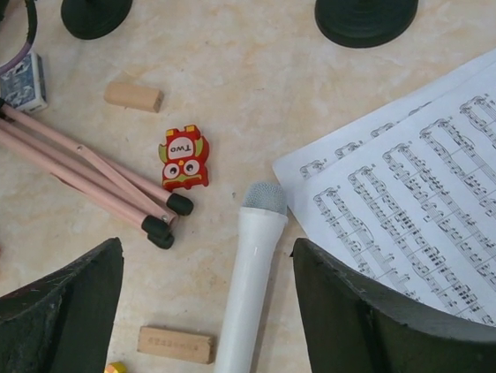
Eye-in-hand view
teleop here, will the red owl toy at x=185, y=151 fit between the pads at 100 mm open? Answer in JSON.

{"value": true}

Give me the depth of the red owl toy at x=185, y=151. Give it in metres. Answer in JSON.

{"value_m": 0.422}

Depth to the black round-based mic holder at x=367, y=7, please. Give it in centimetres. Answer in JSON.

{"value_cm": 41.8}

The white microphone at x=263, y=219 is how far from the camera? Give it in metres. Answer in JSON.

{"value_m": 0.350}

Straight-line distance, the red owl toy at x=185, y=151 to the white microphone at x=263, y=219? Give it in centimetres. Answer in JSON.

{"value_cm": 12.7}

